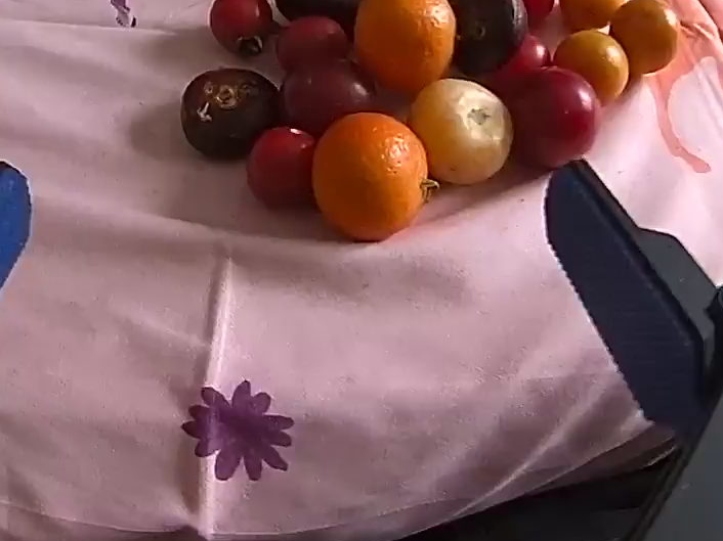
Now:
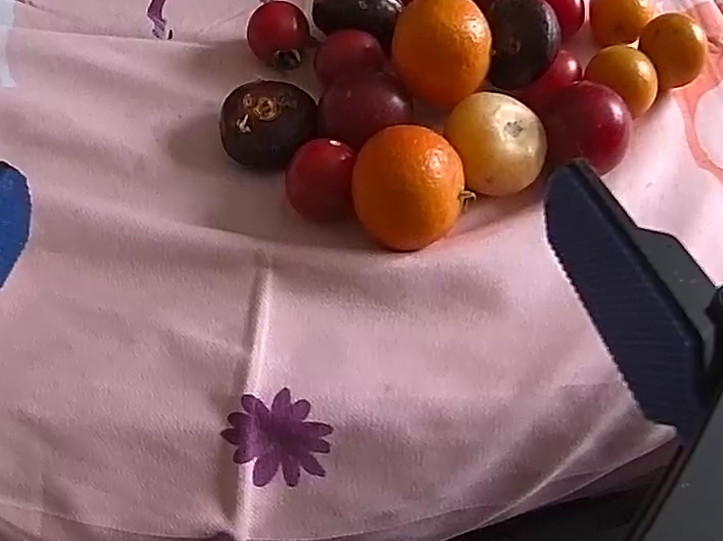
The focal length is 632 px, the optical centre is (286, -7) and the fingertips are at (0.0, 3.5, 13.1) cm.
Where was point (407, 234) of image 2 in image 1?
[368, 223]
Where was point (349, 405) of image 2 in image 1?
[310, 397]
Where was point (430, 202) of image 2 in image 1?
[392, 191]
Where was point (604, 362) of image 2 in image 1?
[573, 355]
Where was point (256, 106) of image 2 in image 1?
[217, 94]
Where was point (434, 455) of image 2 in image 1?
[397, 448]
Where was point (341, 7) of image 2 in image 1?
out of view
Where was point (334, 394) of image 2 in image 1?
[294, 386]
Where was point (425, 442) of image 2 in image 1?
[387, 434]
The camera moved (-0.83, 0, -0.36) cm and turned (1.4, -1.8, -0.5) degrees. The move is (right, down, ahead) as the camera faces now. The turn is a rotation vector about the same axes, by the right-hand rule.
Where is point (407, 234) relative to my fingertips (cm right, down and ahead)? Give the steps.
Match in image 1: (368, 223)
Lens distortion: too large to triangulate
Depth by eye ≈ 20.4 cm
Right of the camera ≈ 4.2 cm
Down from the camera ≈ 8.3 cm
Offset = (right, down, depth) - fingertips = (4.2, 8.3, 20.4) - (0.0, 3.5, 13.1) = (4.2, 4.8, 7.3) cm
If I closed now, would that point be between the fingertips? no
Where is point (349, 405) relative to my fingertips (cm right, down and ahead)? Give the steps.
Match in image 1: (310, 397)
Lens distortion: too large to triangulate
Depth by eye ≈ 16.6 cm
Right of the camera ≈ 2.0 cm
Down from the camera ≈ 12.9 cm
Offset = (right, down, depth) - fingertips = (2.0, 12.9, 16.6) - (0.0, 3.5, 13.1) = (2.0, 9.4, 3.5) cm
If I closed now, would that point be between the fingertips? no
